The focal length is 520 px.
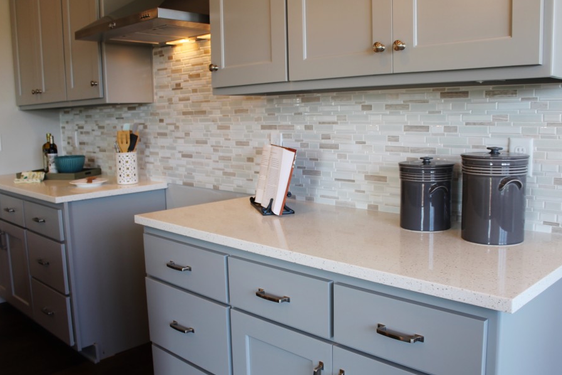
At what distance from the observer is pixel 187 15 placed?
2179 mm

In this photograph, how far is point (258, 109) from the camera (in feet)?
7.82

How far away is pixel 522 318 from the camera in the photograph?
1.14 metres

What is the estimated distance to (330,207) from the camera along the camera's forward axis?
6.80ft

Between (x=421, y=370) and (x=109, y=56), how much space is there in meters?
2.34

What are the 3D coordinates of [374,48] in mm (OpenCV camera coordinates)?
(267, -398, 1491)

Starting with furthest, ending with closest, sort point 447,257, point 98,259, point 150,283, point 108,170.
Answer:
point 108,170, point 98,259, point 150,283, point 447,257

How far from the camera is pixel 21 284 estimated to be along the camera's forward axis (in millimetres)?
3228

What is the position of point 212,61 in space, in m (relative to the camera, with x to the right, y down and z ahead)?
(-0.27, -0.50, 2.09)

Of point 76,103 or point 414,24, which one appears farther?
point 76,103

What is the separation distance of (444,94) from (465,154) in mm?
315

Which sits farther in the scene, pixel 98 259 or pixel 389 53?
pixel 98 259

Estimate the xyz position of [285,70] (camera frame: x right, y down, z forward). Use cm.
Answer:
(1, -40, 180)

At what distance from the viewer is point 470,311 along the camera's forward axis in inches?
43.0

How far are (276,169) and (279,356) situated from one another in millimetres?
714

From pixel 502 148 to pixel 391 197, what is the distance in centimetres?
46

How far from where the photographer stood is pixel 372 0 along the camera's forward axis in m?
1.50

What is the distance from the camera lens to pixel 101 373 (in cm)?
267

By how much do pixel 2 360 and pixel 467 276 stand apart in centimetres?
265

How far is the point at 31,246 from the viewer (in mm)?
2976

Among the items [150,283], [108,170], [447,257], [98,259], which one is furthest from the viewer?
[108,170]

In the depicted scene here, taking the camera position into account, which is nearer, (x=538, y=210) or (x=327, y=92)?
(x=538, y=210)

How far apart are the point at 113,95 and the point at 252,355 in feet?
5.83
